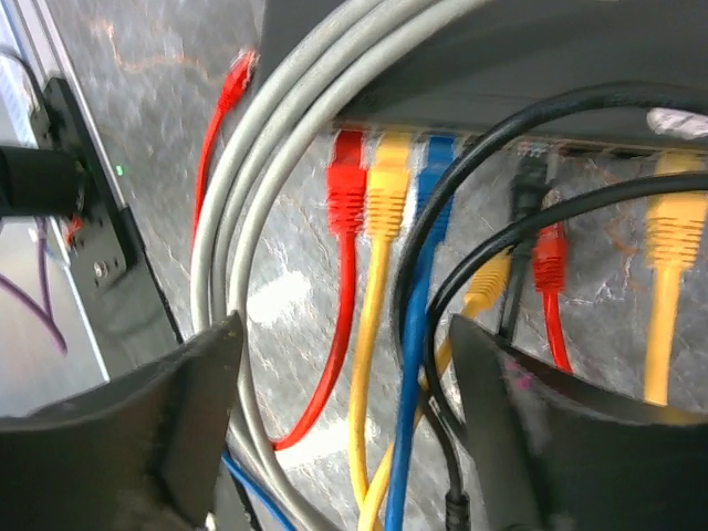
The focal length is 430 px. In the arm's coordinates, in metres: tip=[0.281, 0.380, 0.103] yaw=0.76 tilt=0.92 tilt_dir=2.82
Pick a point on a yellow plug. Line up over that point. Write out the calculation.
Yellow plug: at (675, 215)
Where the gripper would land: (435, 294)
Error right in the picture ≈ 0.093 m
Error up in the picture ≈ 0.037 m
Picture right, in the arm's axes = (cos(yaw), sin(yaw)) = (cos(0.76), sin(0.76)) = (0.725, 0.689)
Picture up, in the arm's axes = (-sin(yaw), cos(yaw)) = (-0.689, 0.725)
Move = error right × picture right + error up × picture up = 0.093 × (0.725, 0.689) + 0.037 × (-0.689, 0.725) = (0.042, 0.091) m
New position = tip + move = (0.281, 0.380) + (0.042, 0.091) = (0.323, 0.471) m
Distance to move = √(0.042² + 0.091²) = 0.100 m
Lined up before the move (within 0.02 m)? 0.100 ≥ 0.02, so no
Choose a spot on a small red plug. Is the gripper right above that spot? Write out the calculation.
Small red plug: at (345, 172)
Where the gripper would land: (435, 294)
Error right in the picture ≈ 0.004 m
Error up in the picture ≈ 0.051 m
Picture right, in the arm's axes = (cos(yaw), sin(yaw)) = (cos(0.76), sin(0.76)) = (0.725, 0.689)
Picture up, in the arm's axes = (-sin(yaw), cos(yaw)) = (-0.689, 0.725)
Move = error right × picture right + error up × picture up = 0.004 × (0.725, 0.689) + 0.051 × (-0.689, 0.725) = (-0.032, 0.040) m
New position = tip + move = (0.281, 0.380) + (-0.032, 0.040) = (0.249, 0.420) m
Distance to move = √((-0.032)² + 0.040²) = 0.051 m
Lined up (within 0.02 m)? 0.051 ≥ 0.02, so no
